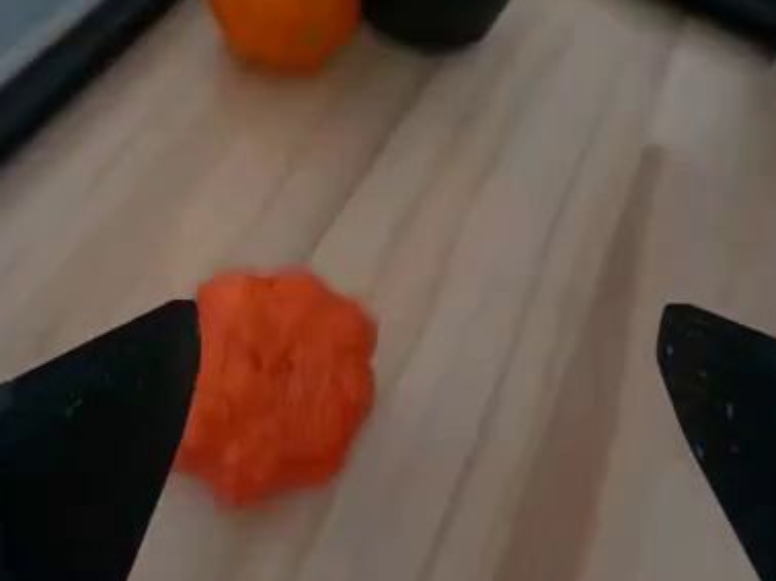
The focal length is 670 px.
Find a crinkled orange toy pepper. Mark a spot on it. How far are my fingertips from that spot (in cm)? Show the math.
Where the fingertips would meet: pixel (443, 339), depth ≈ 11.0 cm
Crinkled orange toy pepper: pixel (288, 337), depth ≈ 20.4 cm
Forward = object depth - fingertip depth = 20.4 - 11.0 = 9.4 cm
Right of the fingertips ≈ -3.9 cm
Down from the fingertips ≈ 1.6 cm
Distance = √(forward² + right² + down²) = √(9.4² + (-3.9)² + 1.6²) = 10.3 cm
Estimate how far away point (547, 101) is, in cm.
35.9
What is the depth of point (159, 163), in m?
0.30
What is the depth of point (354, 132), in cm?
32.6
